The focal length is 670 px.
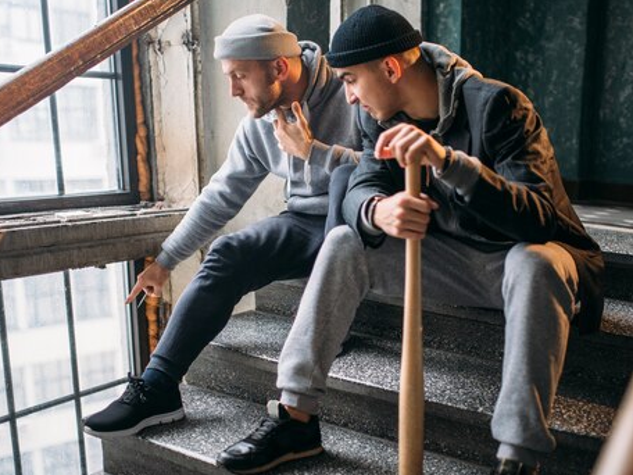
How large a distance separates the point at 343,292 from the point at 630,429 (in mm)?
1324

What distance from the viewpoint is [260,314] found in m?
2.65

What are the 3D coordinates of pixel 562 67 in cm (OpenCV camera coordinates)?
(133, -92, 353)

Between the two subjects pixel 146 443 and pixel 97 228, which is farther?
pixel 97 228

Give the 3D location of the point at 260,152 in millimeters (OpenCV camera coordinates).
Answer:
(-200, -306, 2417)

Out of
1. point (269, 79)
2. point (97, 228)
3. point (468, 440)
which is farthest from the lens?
point (97, 228)

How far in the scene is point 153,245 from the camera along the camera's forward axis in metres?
3.10

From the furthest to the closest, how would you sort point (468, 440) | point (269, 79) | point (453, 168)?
point (269, 79) → point (468, 440) → point (453, 168)

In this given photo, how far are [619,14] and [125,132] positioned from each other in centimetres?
261

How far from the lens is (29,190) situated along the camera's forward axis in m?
3.00

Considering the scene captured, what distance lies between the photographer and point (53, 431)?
3.18 meters

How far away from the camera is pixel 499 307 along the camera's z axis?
1.80 meters

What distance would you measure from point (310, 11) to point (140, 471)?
2.02 meters

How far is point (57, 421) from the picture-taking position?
3189 mm

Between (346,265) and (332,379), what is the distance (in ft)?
1.35

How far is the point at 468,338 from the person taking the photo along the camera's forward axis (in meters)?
2.09

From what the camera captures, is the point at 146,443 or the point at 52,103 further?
the point at 52,103

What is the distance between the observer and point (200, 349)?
6.82 feet

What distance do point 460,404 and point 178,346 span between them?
847mm

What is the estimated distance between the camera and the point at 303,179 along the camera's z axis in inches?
93.1

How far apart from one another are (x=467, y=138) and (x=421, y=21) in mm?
1430

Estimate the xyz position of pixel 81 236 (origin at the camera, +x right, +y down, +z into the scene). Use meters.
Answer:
(-0.96, 0.00, 2.79)

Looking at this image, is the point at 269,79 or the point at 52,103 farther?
the point at 52,103
